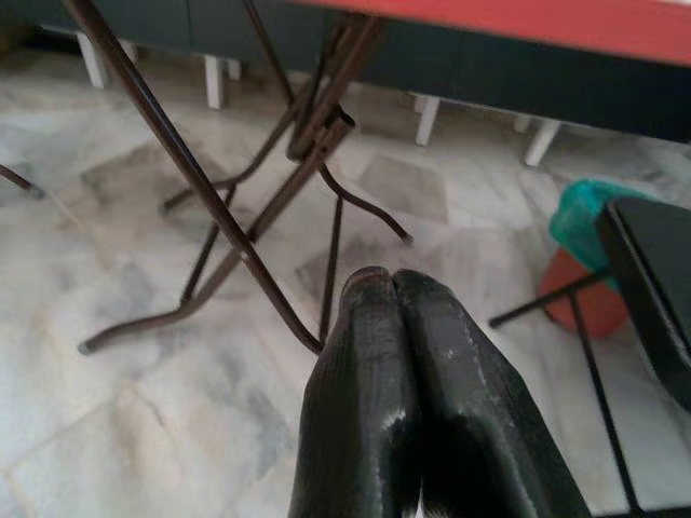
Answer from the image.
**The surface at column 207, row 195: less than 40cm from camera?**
No.

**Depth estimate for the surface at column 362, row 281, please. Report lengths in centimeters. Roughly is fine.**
Approx. 8cm.

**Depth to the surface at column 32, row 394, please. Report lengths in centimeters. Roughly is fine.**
Approx. 74cm.

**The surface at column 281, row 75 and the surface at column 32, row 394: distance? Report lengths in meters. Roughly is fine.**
Approx. 0.75m.

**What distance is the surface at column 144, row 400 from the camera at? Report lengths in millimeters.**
Approx. 763mm.

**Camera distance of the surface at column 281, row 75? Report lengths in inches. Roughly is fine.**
Approx. 35in.

